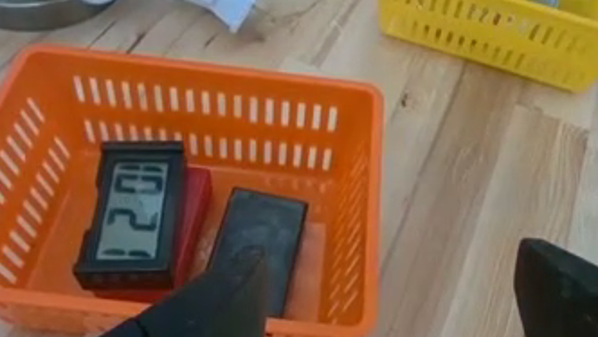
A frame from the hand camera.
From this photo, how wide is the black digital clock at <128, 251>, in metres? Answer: Somewhere near 0.034 metres.
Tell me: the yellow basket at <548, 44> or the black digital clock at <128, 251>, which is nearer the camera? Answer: The black digital clock is closest.
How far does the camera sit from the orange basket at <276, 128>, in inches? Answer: Around 10.5 inches.
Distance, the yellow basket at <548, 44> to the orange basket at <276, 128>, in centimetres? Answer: Roughly 15.9 centimetres.
